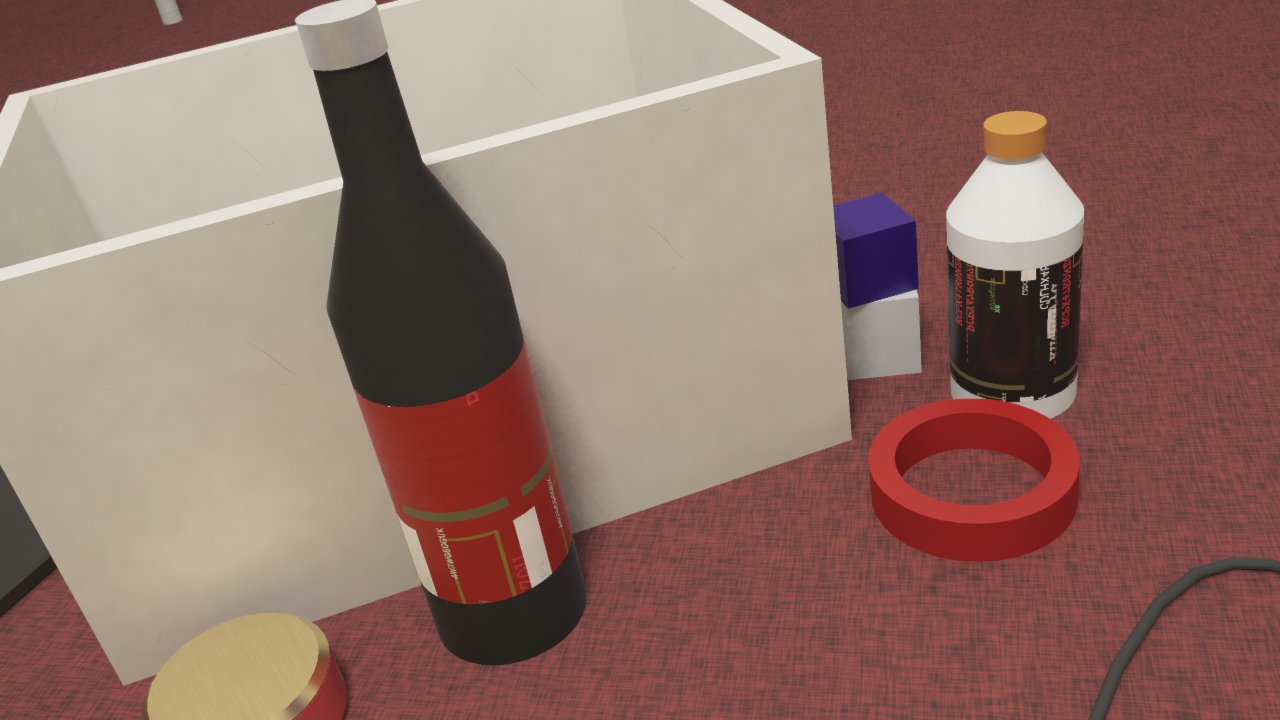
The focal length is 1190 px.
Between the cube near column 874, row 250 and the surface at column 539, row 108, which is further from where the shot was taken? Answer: surface at column 539, row 108
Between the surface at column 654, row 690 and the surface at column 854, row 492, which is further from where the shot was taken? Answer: surface at column 854, row 492
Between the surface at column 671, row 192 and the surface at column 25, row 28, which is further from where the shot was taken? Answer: surface at column 25, row 28
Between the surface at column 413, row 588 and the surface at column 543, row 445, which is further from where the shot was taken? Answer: surface at column 413, row 588
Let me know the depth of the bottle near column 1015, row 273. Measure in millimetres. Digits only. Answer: 605
